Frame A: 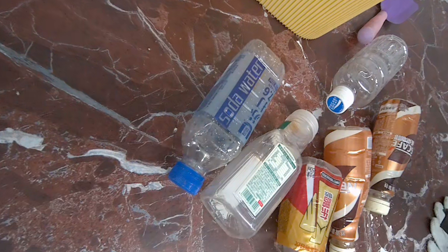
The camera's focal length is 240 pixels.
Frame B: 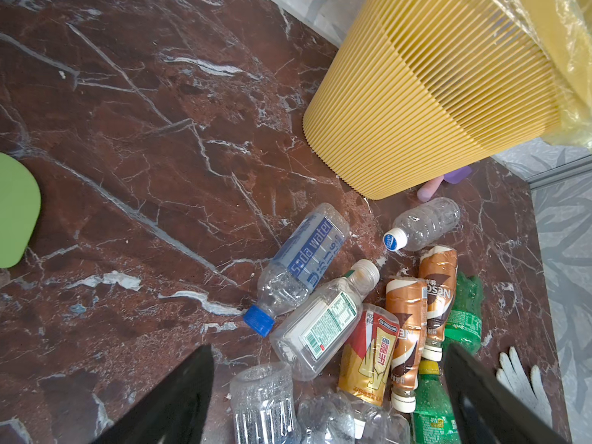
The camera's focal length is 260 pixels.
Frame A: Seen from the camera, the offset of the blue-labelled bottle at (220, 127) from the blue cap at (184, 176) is 0.033 m to the right, 0.042 m up and 0.004 m forward.
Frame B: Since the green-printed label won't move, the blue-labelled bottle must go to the right in the image to meet it.
